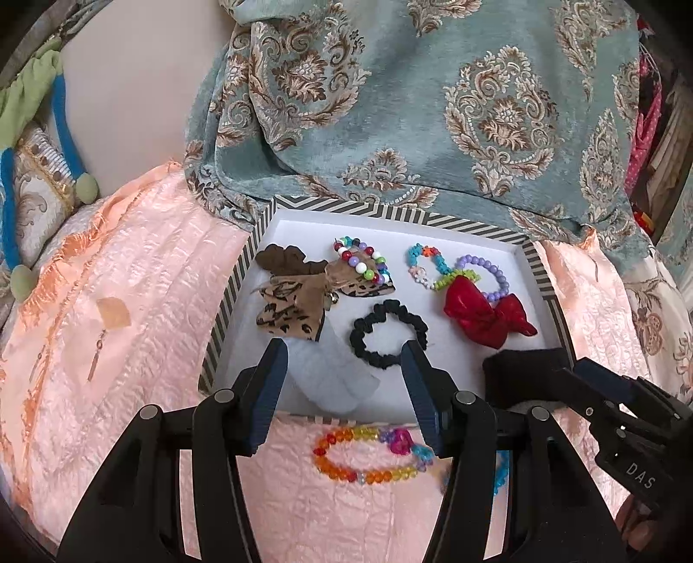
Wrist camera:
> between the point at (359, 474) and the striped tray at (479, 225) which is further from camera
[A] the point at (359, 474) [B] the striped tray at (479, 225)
B
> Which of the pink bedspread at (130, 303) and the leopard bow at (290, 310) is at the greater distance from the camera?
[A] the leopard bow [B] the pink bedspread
B
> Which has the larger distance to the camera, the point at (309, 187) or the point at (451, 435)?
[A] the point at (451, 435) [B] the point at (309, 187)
B
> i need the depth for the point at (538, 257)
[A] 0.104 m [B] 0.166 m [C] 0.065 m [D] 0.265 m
D
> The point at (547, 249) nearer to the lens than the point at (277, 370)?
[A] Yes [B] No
B
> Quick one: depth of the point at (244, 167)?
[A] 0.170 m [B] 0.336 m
B
